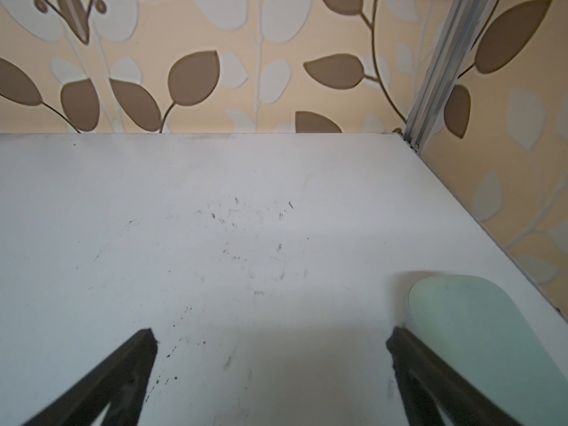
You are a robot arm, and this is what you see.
How much more distant from the viewpoint is the surface at (143,94) than the surface at (14,393) (centimeters)? Tell me briefly.

By about 26.6 centimetres.

40 centimetres: is the surface at (85,294) farther than that from the camera?

no

What is the depth value of the surface at (301,374) (centimeters)? Tell me briefly.

Somewhere near 18.0 centimetres.

In this picture, how far from the camera is the surface at (274,355) (centimeters)? Tell me briefly.

About 18.8 centimetres from the camera.

